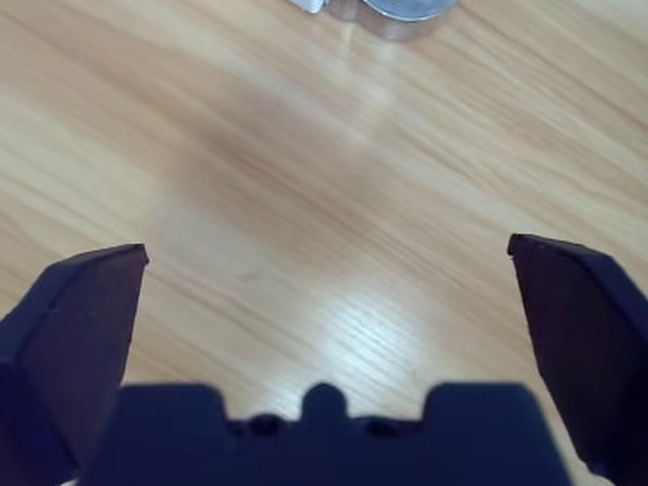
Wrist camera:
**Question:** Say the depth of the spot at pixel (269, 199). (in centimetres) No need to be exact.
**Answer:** 29

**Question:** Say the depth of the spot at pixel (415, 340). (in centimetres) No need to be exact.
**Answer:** 29

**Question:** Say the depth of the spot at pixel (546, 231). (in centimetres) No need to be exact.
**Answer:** 30

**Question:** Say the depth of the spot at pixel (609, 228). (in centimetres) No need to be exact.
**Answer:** 30

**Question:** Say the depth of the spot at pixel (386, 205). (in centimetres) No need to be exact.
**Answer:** 29

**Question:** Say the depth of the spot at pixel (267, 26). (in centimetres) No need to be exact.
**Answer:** 29

